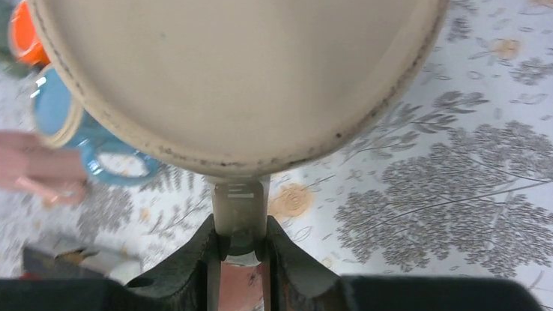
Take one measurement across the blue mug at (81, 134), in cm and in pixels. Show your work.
Physical span ≈ 13.1 cm
Edge pixels: (34, 92), (137, 184)
Apparent span = √((137 − 34)² + (184 − 92)²) = 138 px
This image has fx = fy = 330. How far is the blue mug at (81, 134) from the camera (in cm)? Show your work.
Depth = focal length × physical span ÷ apparent span = 330 × 13.1 ÷ 138 = 31.3 cm
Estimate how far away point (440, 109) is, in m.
0.241
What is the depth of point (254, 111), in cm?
8.3
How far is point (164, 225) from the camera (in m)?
0.378
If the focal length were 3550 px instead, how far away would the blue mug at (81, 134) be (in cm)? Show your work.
Depth = focal length × physical span ÷ apparent span = 3550 × 13.1 ÷ 138 = 337.0 cm
